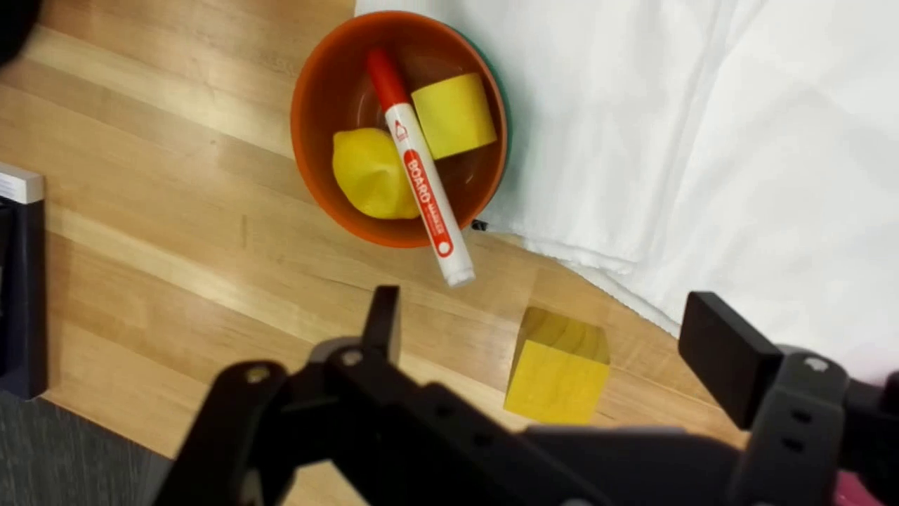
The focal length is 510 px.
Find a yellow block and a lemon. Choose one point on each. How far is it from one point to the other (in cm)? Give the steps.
Yellow block: pixel (558, 384), depth ≈ 30.5 cm
Lemon: pixel (369, 173), depth ≈ 27.8 cm
Difference in the image plane ≈ 16.2 cm
Depth difference = 30.5 - 27.8 = 2.7 cm
Distance = √(difference in the image plane² + depth difference²) = √(16.2² + 2.7²) = 16.4 cm
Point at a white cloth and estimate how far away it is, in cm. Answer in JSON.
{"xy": [610, 105], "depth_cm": 29.5}
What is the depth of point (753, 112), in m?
0.28
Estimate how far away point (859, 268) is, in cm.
29.5
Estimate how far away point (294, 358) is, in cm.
40.2
